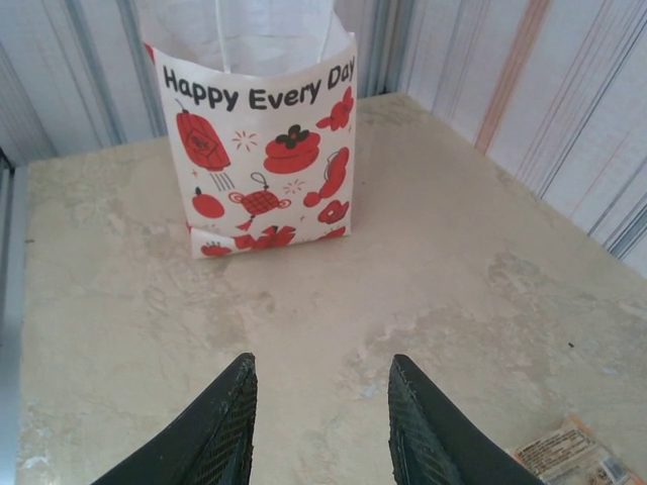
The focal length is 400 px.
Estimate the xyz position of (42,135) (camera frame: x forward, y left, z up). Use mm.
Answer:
(666, 470, 176)

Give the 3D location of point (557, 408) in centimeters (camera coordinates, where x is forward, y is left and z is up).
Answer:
(38.4, -23.0, -16.4)

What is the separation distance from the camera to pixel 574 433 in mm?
343

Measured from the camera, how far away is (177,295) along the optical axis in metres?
0.46

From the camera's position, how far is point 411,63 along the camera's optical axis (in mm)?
800

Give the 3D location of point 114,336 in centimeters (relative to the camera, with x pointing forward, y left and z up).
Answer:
(41.7, 21.7, -10.2)

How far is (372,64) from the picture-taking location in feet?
2.77

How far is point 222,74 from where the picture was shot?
29.3 centimetres

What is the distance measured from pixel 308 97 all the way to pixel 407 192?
0.32 metres

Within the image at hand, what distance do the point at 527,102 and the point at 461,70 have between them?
5.81 inches

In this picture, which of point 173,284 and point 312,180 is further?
point 173,284

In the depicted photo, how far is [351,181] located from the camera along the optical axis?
0.46 m

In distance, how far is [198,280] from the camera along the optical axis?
1.554 ft

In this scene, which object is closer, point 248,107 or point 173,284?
point 248,107

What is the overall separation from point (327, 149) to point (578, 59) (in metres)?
0.38

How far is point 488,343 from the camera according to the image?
431 mm

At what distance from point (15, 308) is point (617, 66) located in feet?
2.45

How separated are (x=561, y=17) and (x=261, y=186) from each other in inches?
18.01

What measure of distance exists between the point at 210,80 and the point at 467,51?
0.53 meters

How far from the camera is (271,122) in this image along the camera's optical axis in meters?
0.33

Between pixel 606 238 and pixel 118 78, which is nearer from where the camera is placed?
pixel 606 238

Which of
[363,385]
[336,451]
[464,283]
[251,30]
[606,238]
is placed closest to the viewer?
[336,451]

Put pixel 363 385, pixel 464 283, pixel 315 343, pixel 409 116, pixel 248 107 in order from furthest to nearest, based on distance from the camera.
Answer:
pixel 409 116 → pixel 464 283 → pixel 315 343 → pixel 363 385 → pixel 248 107
